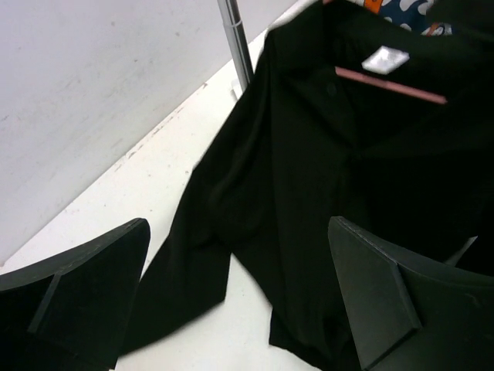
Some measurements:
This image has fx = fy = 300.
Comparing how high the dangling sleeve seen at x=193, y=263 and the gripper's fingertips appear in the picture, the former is lower.
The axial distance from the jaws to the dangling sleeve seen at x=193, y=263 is 130 millimeters.
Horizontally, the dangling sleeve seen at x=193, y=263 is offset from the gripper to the left.
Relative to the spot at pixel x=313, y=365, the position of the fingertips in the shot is higher.
